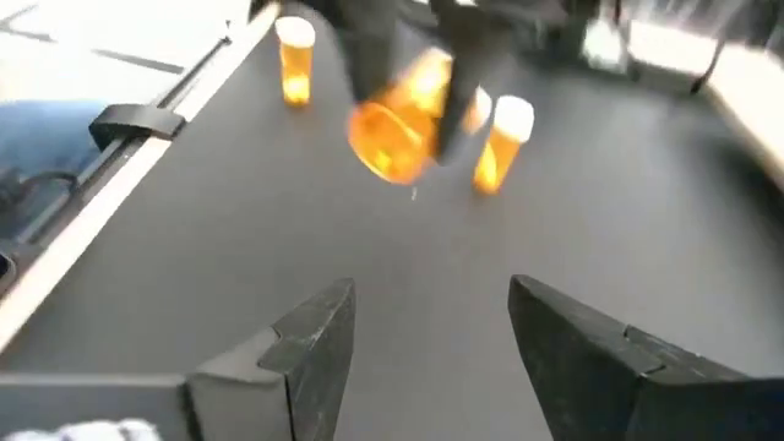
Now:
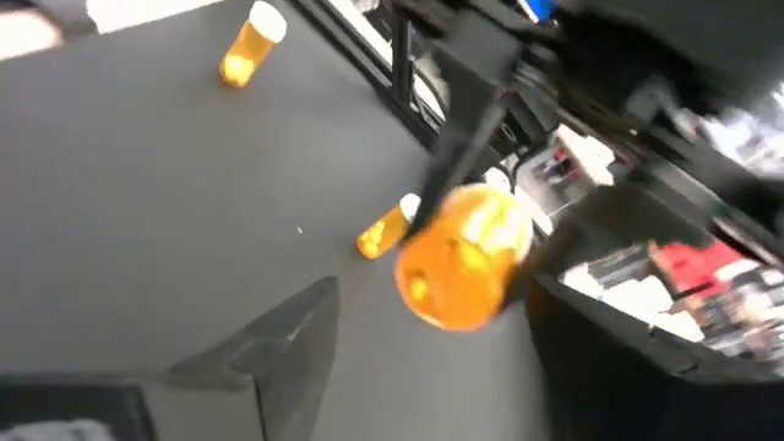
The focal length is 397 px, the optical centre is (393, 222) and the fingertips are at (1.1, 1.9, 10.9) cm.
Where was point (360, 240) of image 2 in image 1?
[475, 181]
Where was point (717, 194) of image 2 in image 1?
out of view
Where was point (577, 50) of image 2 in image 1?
out of view
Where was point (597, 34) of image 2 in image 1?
out of view
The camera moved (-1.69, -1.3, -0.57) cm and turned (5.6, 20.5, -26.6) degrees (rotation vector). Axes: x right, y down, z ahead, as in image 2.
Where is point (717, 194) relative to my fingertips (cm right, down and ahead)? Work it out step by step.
In image 1: out of view, so can't triangulate
Estimated depth ≈ 12.7 cm
Right of the camera = (x - centre x) × depth / focal length = (717 - 393) × 12.7 / 397 = 10.4 cm
Down from the camera = (y - centre y) × depth / focal length = (194 - 222) × 12.7 / 397 = -0.9 cm
Offset = (right, down, depth) - fingertips = (10.4, -0.9, 12.7) - (1.1, 1.9, 10.9) = (9.3, -2.8, 1.8) cm
Between the fingers? no
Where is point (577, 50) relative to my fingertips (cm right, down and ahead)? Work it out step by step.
In image 1: out of view, so can't triangulate
Estimated depth ≈ 12.1 cm
Right of the camera = (x - centre x) × depth / focal length = (577 - 393) × 12.1 / 397 = 5.6 cm
Down from the camera = (y - centre y) × depth / focal length = (50 - 222) × 12.1 / 397 = -5.2 cm
Offset = (right, down, depth) - fingertips = (5.6, -5.2, 12.1) - (1.1, 1.9, 10.9) = (4.5, -7.1, 1.2) cm
Between the fingers? no
